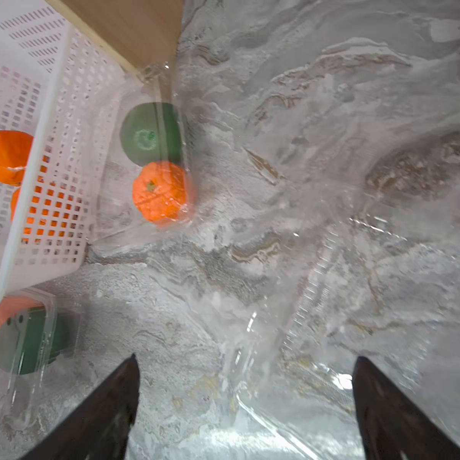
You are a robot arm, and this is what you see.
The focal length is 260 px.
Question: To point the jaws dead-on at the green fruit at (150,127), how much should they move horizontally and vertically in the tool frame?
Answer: Left: 9.3 cm, up: 5.5 cm.

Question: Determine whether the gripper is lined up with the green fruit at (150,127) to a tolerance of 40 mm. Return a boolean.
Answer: False

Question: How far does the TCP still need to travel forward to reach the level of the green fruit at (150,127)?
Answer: Around 21.0 cm.

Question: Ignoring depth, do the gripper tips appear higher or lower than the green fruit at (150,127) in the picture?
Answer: Lower.

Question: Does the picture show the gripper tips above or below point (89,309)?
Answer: Below.

